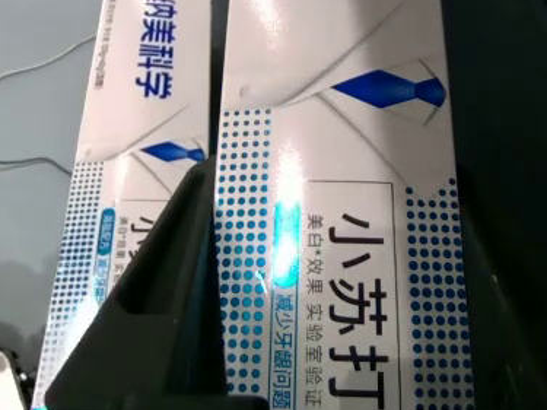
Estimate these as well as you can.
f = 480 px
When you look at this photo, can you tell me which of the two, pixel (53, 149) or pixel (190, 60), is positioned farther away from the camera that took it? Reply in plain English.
Looks like pixel (53, 149).
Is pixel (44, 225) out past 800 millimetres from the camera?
Yes.
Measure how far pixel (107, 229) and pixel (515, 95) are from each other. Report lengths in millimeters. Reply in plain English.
Straight line: 287 millimetres.
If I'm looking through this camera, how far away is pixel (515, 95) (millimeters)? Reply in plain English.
It's roughly 328 millimetres from the lens.
